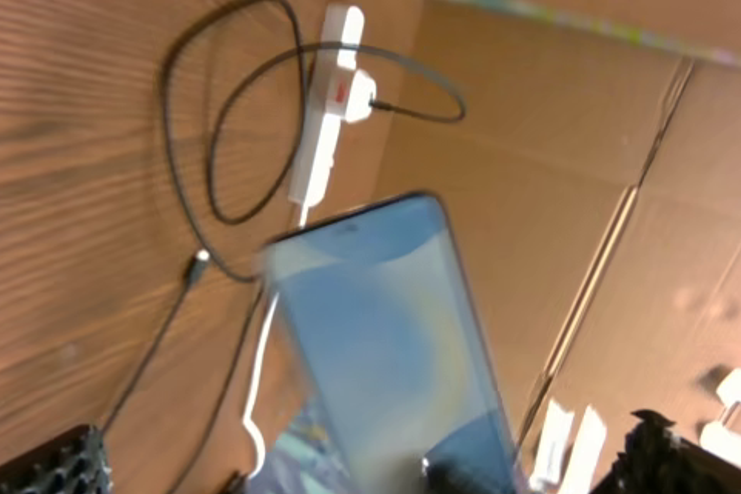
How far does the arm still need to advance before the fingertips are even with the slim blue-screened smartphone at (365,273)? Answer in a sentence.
The axial distance from the jaws to the slim blue-screened smartphone at (365,273) is 11.0 centimetres.
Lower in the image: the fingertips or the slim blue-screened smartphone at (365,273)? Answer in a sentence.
In the image, the fingertips appear lower than the slim blue-screened smartphone at (365,273).
